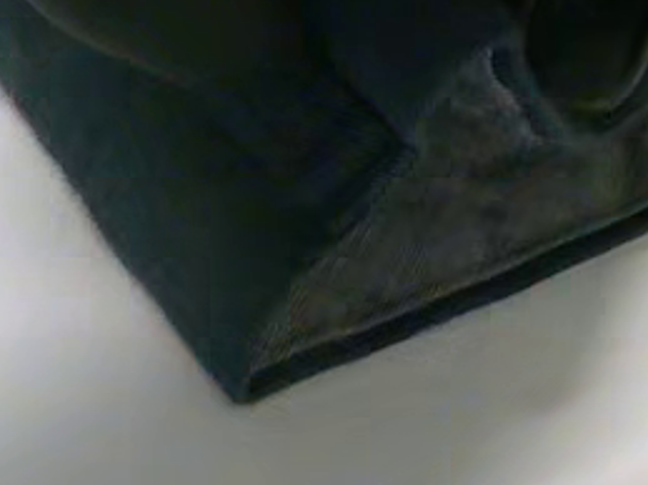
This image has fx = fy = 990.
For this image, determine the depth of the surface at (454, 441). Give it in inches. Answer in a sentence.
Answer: The depth of the surface at (454, 441) is 6 inches.
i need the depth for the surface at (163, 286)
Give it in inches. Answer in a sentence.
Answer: Looking through the camera, the surface at (163, 286) is about 5 inches away.
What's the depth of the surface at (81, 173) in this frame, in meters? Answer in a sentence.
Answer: Looking through the camera, the surface at (81, 173) is about 0.14 meters away.
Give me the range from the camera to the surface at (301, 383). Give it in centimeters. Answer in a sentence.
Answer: Seen from the camera, the surface at (301, 383) lies at a depth of 14 centimeters.
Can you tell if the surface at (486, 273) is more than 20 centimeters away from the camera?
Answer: no
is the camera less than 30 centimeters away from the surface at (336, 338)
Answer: yes
